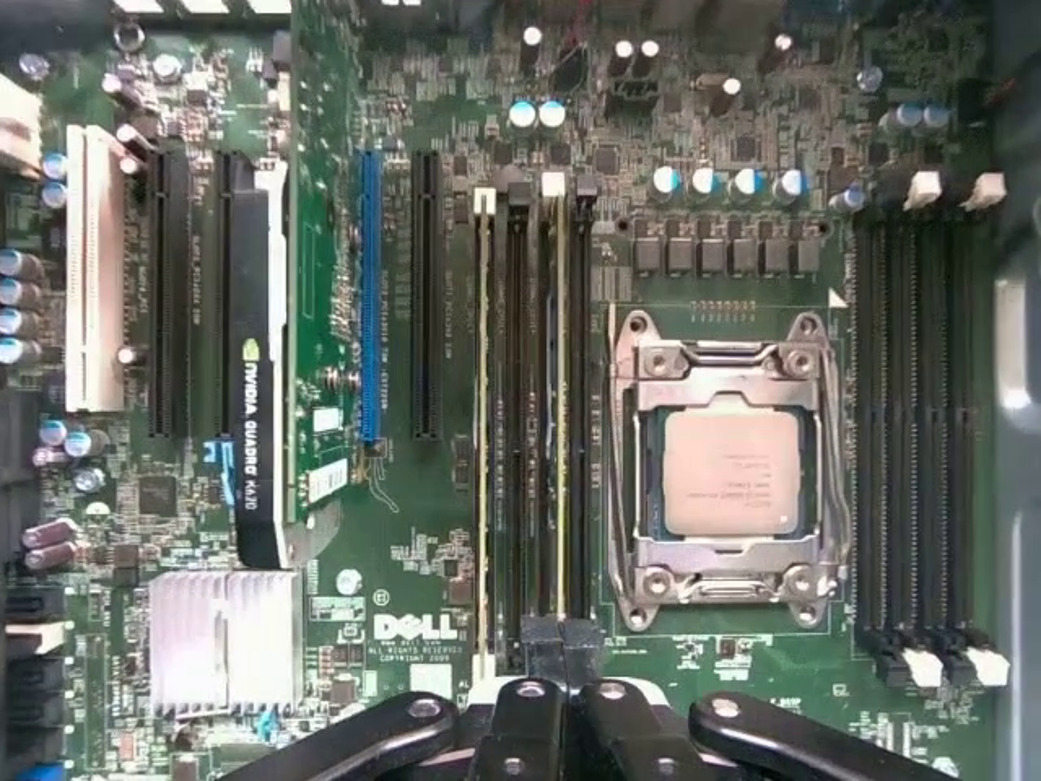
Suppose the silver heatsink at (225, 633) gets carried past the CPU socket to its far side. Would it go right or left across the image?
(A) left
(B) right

B

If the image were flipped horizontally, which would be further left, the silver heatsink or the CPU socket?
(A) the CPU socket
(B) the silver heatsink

A

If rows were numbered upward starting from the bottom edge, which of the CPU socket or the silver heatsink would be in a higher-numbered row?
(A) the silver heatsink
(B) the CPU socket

B

